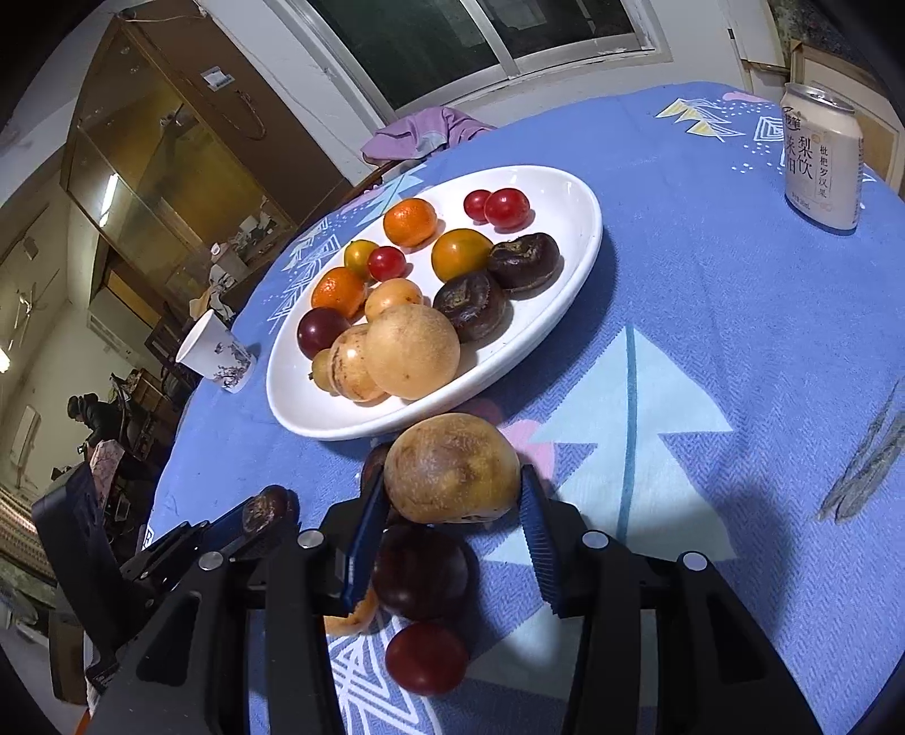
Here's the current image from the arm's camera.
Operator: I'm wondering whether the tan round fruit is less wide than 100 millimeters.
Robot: Yes.
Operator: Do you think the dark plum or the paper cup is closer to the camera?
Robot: dark plum
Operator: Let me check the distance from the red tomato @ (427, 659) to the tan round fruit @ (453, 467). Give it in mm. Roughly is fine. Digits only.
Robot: 71
